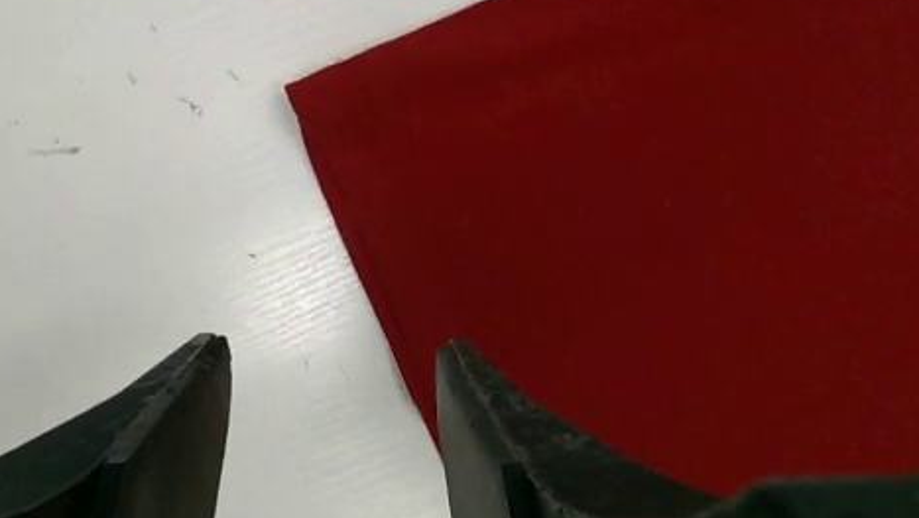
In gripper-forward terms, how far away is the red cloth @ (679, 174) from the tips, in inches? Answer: 4.7
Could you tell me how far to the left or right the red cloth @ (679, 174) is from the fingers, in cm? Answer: right: 12.1
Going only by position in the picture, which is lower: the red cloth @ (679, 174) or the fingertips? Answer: the fingertips
